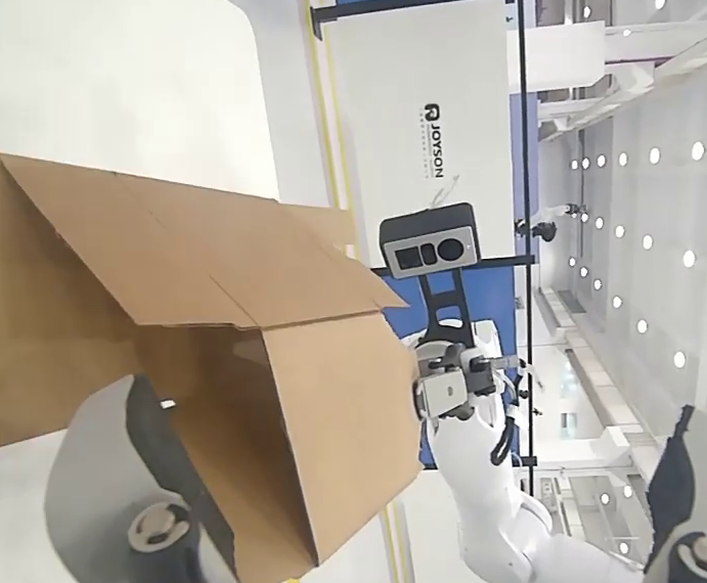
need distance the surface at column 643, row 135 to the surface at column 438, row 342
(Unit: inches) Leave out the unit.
295.7
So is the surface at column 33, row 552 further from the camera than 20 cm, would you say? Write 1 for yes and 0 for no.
1
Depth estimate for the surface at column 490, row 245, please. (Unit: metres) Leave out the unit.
2.975
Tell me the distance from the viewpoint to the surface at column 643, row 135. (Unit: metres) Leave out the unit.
6.469
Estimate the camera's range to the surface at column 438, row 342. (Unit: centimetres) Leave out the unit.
36.7
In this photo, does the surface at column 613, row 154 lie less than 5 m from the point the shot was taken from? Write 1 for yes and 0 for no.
0
